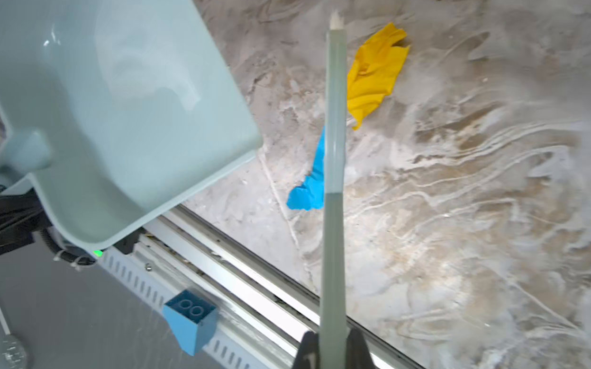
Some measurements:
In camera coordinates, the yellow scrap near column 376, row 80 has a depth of 25 cm.
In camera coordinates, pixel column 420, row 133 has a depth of 25 cm.
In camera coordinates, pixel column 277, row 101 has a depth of 30 cm.
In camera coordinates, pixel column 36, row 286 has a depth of 55 cm.
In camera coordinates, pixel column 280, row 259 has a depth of 34 cm.
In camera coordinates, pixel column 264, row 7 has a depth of 29 cm.
